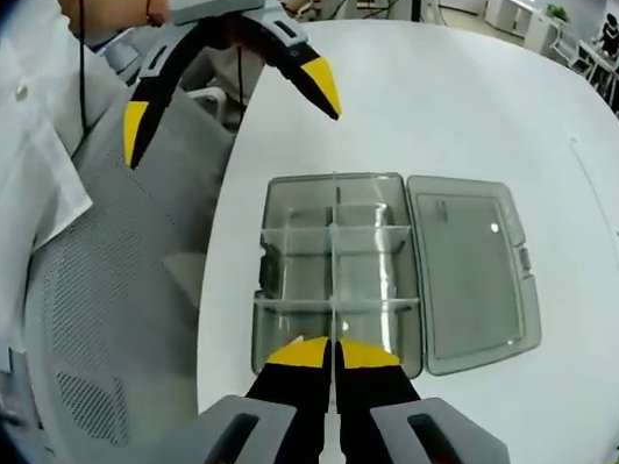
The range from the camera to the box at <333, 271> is twenty-one centimetres.
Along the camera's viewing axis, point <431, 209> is nineteen centimetres out.
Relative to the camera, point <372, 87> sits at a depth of thirty-two centimetres.
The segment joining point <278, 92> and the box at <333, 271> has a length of thirty centimetres.
